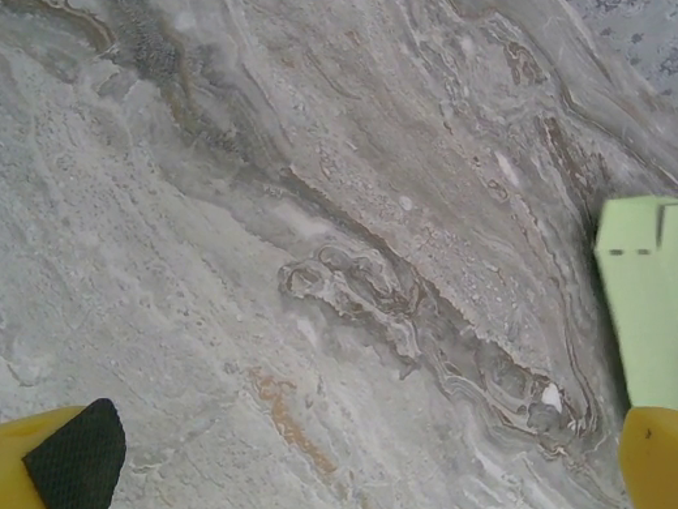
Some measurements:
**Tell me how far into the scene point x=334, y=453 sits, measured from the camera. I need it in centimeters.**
Maybe 28.2cm.

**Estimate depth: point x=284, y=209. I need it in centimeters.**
The depth is 30.4cm.

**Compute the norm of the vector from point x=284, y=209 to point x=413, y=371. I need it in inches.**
~5.0in

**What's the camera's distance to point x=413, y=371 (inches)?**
I'd estimate 12.6in.

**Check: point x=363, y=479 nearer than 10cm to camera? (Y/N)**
N

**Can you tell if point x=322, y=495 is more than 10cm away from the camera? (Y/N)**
Y

